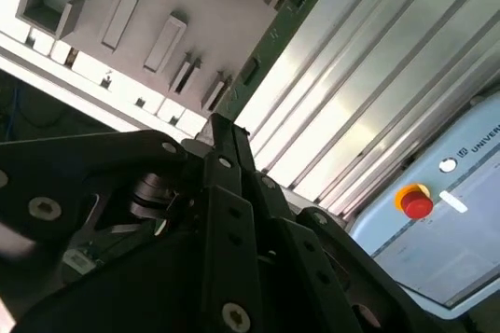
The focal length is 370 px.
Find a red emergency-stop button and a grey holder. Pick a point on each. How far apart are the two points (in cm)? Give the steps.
Red emergency-stop button: pixel (416, 203), depth: about 38.0 cm
Grey holder: pixel (57, 24), depth: about 31.7 cm
Offset in the image plane: about 38.3 cm
Depth offset = 38.0 - 31.7 = 6.3 cm
Total distance = sqrt(offset in the image plane^2 + depth offset^2) = sqrt(38.3^2 + 6.3^2) = 38.8 cm
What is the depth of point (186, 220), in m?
0.10
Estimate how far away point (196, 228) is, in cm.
9.2
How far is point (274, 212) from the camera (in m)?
0.12
